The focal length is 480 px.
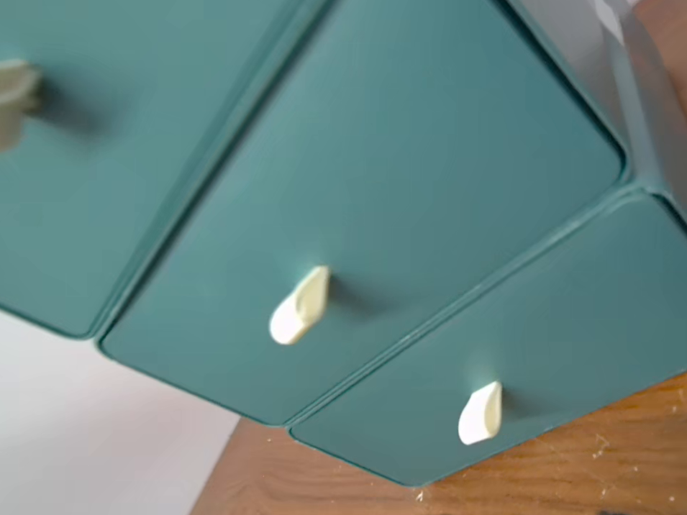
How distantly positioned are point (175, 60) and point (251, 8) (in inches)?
0.87

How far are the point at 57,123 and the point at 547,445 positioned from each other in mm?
180

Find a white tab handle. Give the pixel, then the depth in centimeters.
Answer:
[298,306], 14.5 centimeters

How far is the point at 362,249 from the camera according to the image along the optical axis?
144 mm

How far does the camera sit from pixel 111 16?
11.8 cm

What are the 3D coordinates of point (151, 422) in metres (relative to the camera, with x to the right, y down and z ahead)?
(-0.212, 0.182, 0.662)

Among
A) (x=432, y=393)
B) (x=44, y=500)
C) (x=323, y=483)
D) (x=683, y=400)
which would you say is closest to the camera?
(x=683, y=400)

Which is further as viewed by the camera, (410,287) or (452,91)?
(410,287)

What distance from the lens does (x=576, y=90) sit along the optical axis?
0.097 m

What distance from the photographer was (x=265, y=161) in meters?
0.132

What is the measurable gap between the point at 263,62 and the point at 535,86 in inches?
2.31

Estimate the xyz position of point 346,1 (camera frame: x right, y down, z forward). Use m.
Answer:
(0.002, -0.047, 0.101)

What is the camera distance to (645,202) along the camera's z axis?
4.17 inches

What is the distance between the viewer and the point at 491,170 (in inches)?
4.52

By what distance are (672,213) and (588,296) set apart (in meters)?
0.034

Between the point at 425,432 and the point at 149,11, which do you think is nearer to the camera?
the point at 149,11

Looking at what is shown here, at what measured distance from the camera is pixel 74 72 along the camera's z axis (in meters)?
0.130

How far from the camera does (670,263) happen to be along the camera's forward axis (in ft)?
0.378
